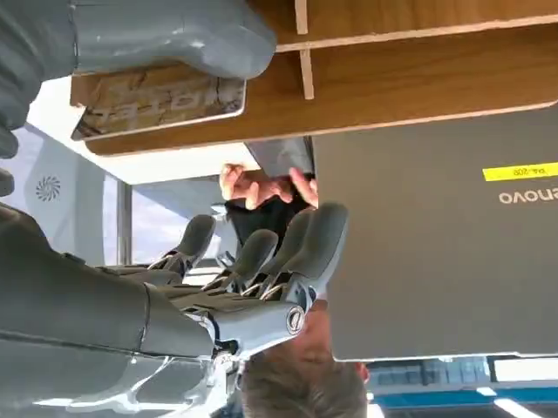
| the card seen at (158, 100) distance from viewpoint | 11.8 cm. |
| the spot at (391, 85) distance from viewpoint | 14.8 cm. |
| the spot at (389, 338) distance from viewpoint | 28.3 cm. |
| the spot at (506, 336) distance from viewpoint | 27.4 cm. |
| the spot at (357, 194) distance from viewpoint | 33.4 cm. |
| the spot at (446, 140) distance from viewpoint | 34.4 cm. |
